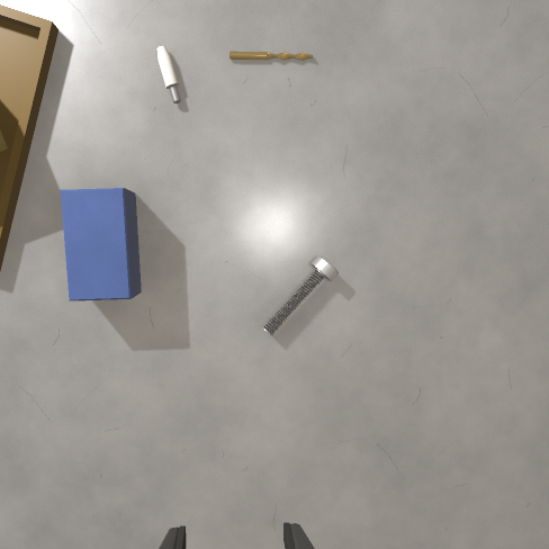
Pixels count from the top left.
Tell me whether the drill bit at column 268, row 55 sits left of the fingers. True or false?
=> False.
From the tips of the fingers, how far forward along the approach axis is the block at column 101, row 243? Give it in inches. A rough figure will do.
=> 8 in.
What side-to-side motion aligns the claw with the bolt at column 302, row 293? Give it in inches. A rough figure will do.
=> Right: 2 in.
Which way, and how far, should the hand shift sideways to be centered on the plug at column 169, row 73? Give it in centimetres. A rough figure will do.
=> Left: 4 cm.
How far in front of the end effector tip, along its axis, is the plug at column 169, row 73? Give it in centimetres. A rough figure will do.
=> 22 cm.
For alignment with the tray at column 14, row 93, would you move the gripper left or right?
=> Left.
